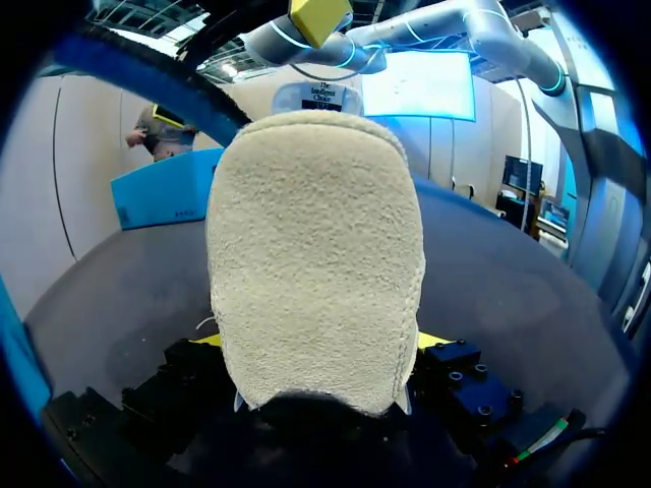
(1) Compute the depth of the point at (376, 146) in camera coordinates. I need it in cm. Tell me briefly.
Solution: The depth of the point at (376, 146) is 4.4cm.
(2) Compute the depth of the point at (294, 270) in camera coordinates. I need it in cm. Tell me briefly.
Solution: The depth of the point at (294, 270) is 4.6cm.
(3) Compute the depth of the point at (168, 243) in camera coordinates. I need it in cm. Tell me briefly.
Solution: The depth of the point at (168, 243) is 28.9cm.
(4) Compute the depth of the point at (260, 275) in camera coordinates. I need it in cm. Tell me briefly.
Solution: The depth of the point at (260, 275) is 4.7cm.
